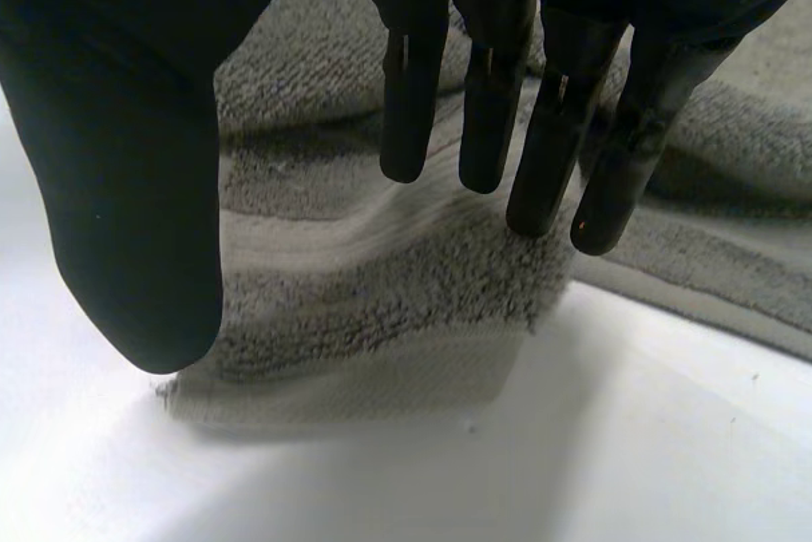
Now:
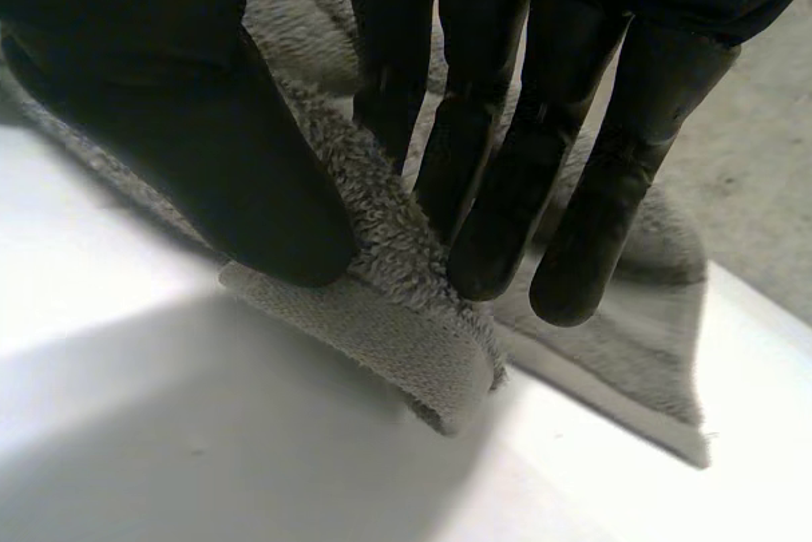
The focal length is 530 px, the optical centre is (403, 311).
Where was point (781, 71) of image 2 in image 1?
out of view
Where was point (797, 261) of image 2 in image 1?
out of view
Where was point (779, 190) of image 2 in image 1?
out of view
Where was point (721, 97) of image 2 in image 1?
out of view
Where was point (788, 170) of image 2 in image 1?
out of view
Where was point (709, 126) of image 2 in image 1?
out of view
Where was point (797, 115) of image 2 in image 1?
out of view
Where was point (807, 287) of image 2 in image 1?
out of view
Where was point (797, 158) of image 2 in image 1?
out of view
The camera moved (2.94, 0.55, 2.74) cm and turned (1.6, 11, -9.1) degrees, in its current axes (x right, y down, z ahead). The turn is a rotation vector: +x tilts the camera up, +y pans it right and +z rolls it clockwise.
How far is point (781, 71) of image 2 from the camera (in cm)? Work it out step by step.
In image 1: out of view, so can't triangulate
Depth: about 52.3 cm
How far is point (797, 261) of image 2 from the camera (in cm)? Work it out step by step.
In image 1: out of view, so can't triangulate
Depth: about 55.5 cm
